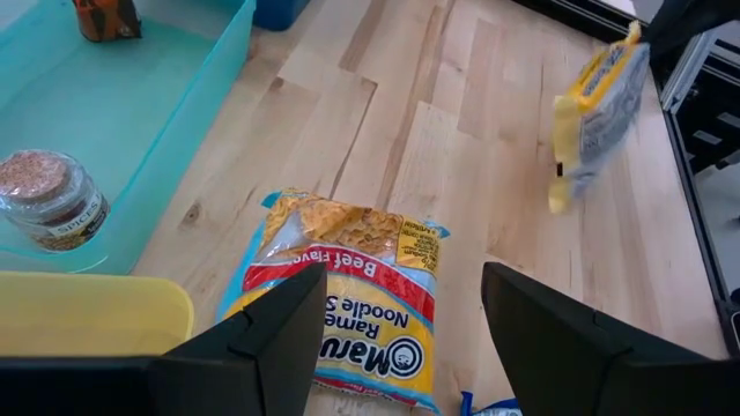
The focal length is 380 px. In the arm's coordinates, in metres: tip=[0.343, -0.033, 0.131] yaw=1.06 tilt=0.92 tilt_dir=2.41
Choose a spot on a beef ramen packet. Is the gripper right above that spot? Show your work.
Beef ramen packet: at (341, 306)
Going straight down, the gripper lands at: (339, 346)
Gap right in the image ≈ -0.001 m
Gap up in the image ≈ 0.019 m
Image right, in the arm's axes = (cos(yaw), sin(yaw)) = (cos(1.06), sin(1.06)) = (0.489, 0.872)
Image up, in the arm's axes = (-sin(yaw), cos(yaw)) = (-0.872, 0.489)
Move = gap right * image right + gap up * image up = -0.001 * (0.489, 0.872) + 0.019 * (-0.872, 0.489) = (-0.017, 0.008) m
New position = tip + move = (0.343, -0.033) + (-0.017, 0.008) = (0.326, -0.025) m
Distance to move = sqrt((-0.017)^2 + 0.008^2) = 0.019 m
Lined up (within 0.02 m)? 0.019 < 0.02, so yes
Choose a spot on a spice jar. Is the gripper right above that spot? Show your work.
Spice jar: at (52, 202)
Going straight down, the gripper lands at: (339, 346)
Gap right in the image ≈ -0.149 m
Gap up in the image ≈ 0.059 m
Image right, in the arm's axes = (cos(yaw), sin(yaw)) = (cos(1.06), sin(1.06)) = (0.489, 0.872)
Image up, in the arm's axes = (-sin(yaw), cos(yaw)) = (-0.872, 0.489)
Move = gap right * image right + gap up * image up = -0.149 * (0.489, 0.872) + 0.059 * (-0.872, 0.489) = (-0.124, -0.101) m
New position = tip + move = (0.343, -0.033) + (-0.124, -0.101) = (0.219, -0.134) m
Distance to move = sqrt((-0.124)^2 + (-0.101)^2) = 0.160 m
Lined up (within 0.02 m)? 0.160 >= 0.02, so no
